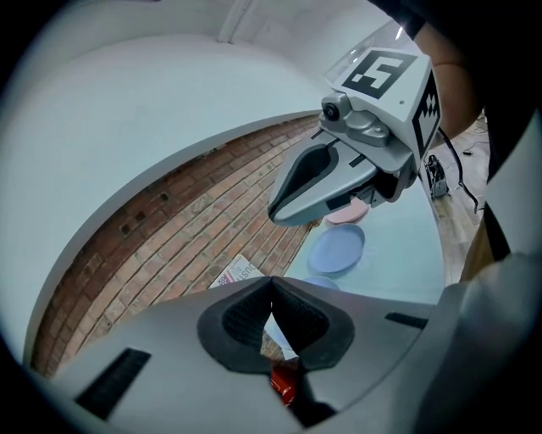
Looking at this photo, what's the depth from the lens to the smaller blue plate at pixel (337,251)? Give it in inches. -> 19 in.
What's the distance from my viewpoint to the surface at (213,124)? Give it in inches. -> 17 in.
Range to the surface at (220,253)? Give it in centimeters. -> 49 cm.
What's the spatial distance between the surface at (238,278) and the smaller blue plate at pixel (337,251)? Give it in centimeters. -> 41 cm.
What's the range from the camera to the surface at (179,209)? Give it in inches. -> 17 in.
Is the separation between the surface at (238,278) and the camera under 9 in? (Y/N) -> N.
